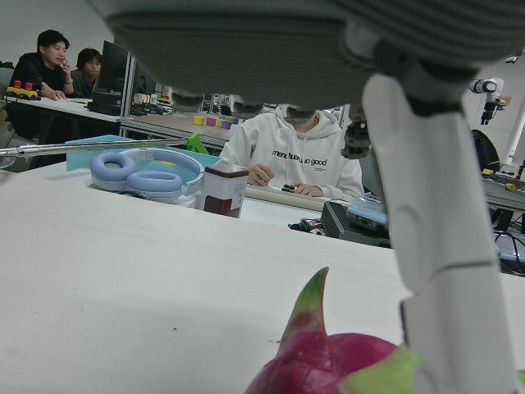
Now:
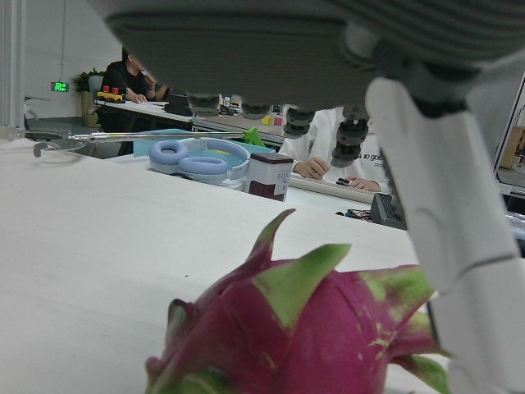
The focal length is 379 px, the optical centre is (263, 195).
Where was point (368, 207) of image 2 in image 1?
[318, 214]
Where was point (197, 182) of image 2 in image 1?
[151, 201]
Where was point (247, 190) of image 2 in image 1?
[202, 206]
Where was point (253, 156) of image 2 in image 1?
[207, 169]
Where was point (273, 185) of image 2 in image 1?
[230, 200]
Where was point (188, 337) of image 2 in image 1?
out of view
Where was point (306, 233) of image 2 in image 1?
[281, 258]
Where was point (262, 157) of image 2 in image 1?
[218, 170]
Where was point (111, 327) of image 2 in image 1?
out of view
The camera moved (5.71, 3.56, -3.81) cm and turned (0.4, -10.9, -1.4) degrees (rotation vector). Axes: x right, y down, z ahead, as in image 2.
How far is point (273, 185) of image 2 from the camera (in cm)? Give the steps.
In image 1: (230, 200)
Lens distortion: small
Corrected for the turn = (230, 200) rotated by (-0.4, 10.9, 1.4) degrees = (302, 203)
Shift in x = 302 - 273 = 29 px
Pixels from centre = 302 - 263 = 39 px
Depth = (focal length * move right - pixels from centre * move ahead) / shift = (379 * 5.71 - 39 * (-3.81)) / 29 = (2164.09 - (-148.59)) / 29 = 2312.68 / 29 = 79.7 cm
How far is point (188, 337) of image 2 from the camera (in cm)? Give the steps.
In image 1: out of view, so can't triangulate
Depth ≈ 16.1 cm
